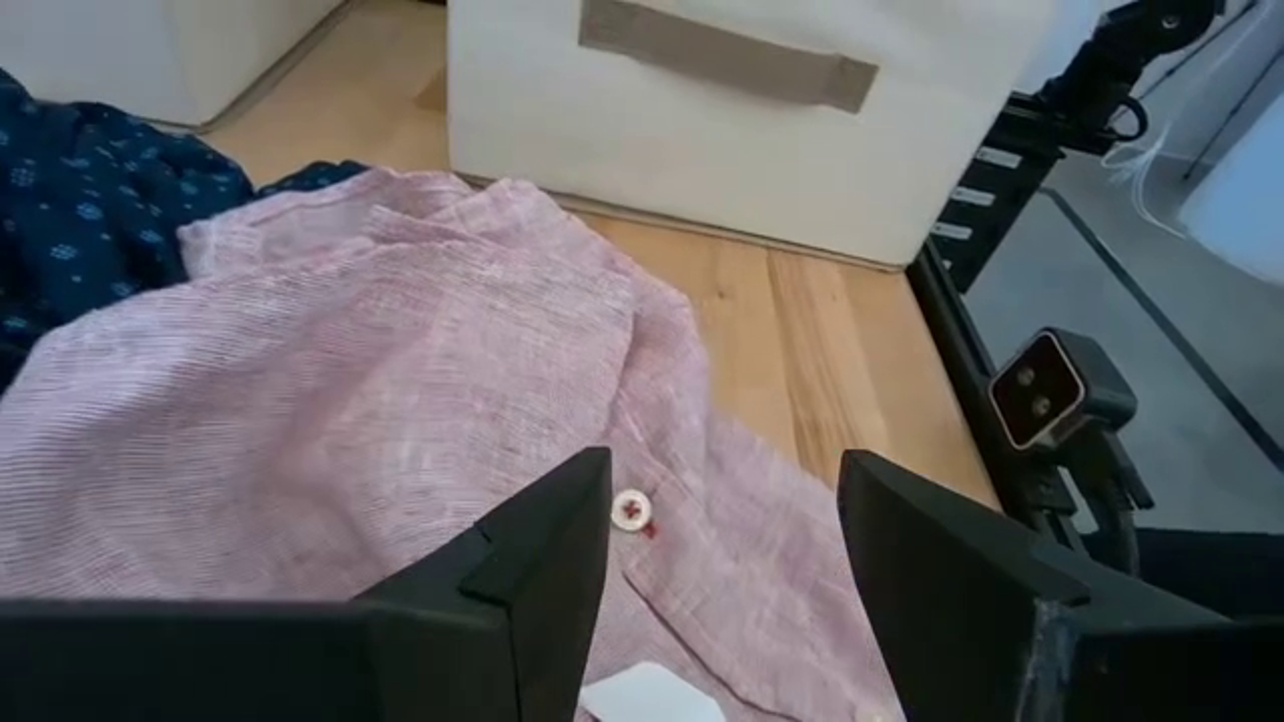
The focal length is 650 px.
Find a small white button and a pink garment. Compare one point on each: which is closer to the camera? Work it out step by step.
Small white button: pixel (630, 508), depth ≈ 20.5 cm
Pink garment: pixel (163, 448), depth ≈ 13.9 cm
Depths: 13.9 < 20.5
Answer: pink garment
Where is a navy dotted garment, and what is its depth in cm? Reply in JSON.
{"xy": [109, 181], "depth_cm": 19.0}
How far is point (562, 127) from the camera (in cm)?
34.4
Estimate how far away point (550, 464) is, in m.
0.177
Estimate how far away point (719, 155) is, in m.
0.350
